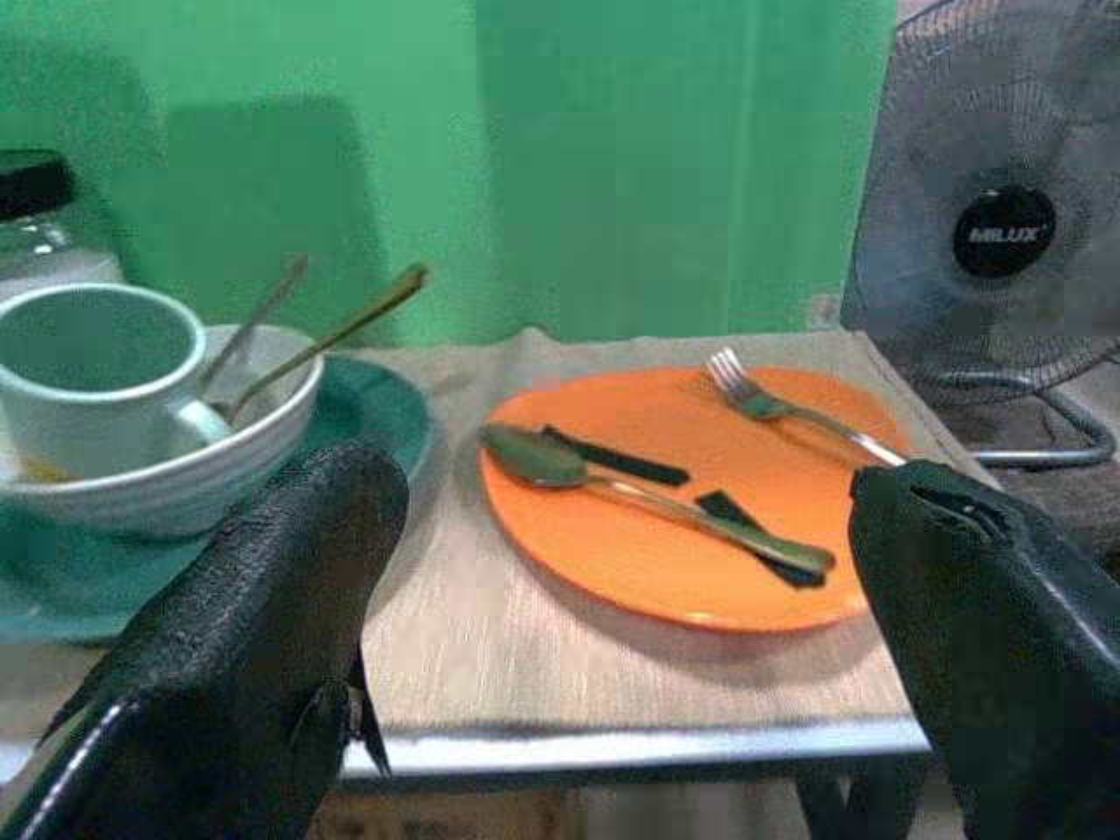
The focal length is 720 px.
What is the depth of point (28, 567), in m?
0.31
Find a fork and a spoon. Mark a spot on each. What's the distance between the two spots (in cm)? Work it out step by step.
Fork: at (741, 389), depth ≈ 43.2 cm
Spoon: at (531, 455), depth ≈ 36.5 cm
Difference across the image ≈ 12.8 cm
Depth difference = 43.2 − 36.5 = 6.7 cm
Straight-line distance = √(difference across the image² + depth difference²) = √(12.8² + 6.7²) = 14.4 cm
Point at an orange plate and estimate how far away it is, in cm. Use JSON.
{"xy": [783, 468], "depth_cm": 37.5}
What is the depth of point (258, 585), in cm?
6.4
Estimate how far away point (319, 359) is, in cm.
35.3
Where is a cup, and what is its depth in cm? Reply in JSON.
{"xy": [98, 357], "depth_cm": 32.7}
